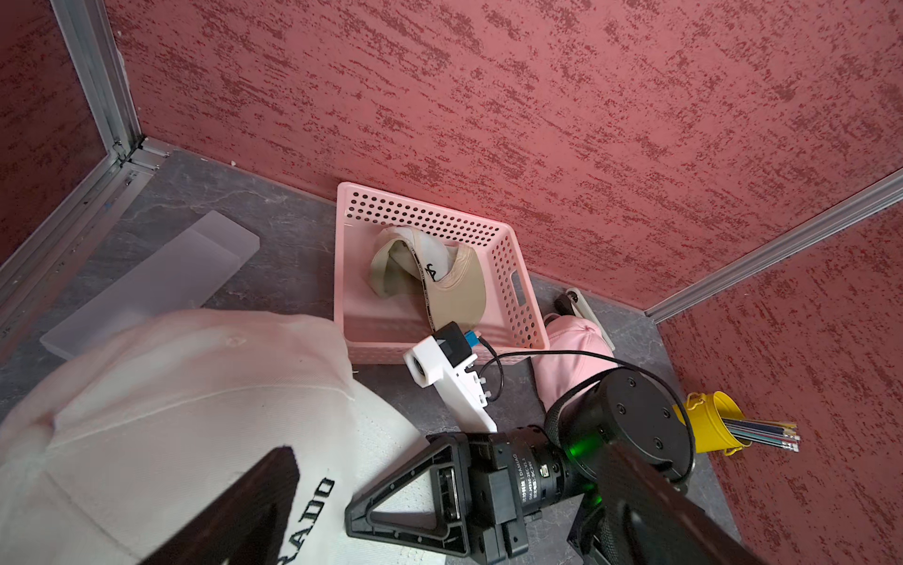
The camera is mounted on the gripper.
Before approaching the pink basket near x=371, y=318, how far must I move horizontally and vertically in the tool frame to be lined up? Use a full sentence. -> To center the pink basket near x=371, y=318 on the tool axis, the gripper moves 11.6 cm left and 17.9 cm down.
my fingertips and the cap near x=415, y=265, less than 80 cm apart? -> yes
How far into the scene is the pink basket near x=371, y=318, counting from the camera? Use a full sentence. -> The pink basket lies at roughly 48.3 cm from the camera.
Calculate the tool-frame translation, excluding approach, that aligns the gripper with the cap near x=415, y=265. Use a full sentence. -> The in-plane displacement from the gripper axis to the cap near x=415, y=265 amounts to 5.0 cm left and 11.4 cm down.
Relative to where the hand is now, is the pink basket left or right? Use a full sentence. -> With the gripper as reference, the pink basket sits to the left.
